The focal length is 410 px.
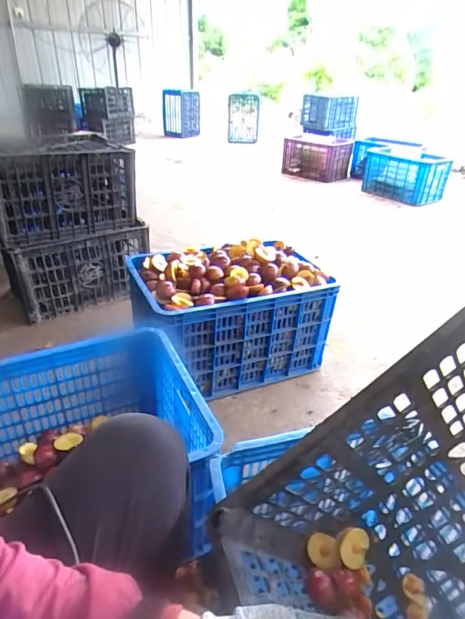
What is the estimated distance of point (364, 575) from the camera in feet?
1.973

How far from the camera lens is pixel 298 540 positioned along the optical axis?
606 mm

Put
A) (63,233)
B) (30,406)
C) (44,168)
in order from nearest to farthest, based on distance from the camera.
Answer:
1. (30,406)
2. (44,168)
3. (63,233)

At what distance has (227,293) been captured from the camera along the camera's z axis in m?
1.080

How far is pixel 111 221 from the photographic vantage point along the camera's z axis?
1.403m

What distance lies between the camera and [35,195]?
4.024 ft

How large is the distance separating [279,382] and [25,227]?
3.127ft

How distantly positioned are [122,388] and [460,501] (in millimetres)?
680

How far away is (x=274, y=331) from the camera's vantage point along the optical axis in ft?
3.346

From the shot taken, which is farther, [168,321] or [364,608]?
[168,321]

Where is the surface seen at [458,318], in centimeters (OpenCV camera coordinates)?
(25.9, 1.0, 47.1)

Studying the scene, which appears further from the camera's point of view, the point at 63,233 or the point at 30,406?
the point at 63,233

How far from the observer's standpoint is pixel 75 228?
135.4cm

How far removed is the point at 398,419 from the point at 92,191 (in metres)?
1.160

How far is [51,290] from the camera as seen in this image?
4.700ft

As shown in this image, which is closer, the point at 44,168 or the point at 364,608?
the point at 364,608

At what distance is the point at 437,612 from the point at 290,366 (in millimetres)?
617

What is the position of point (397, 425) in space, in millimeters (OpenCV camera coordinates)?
(218, 153, 542)

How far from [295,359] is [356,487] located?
0.519 m

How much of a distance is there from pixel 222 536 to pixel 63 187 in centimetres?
113.8

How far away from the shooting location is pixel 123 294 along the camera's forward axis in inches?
61.20

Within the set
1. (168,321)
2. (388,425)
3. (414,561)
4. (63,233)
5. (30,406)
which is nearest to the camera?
(388,425)

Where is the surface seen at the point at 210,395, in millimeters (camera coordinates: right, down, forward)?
(-59, 232, 1108)
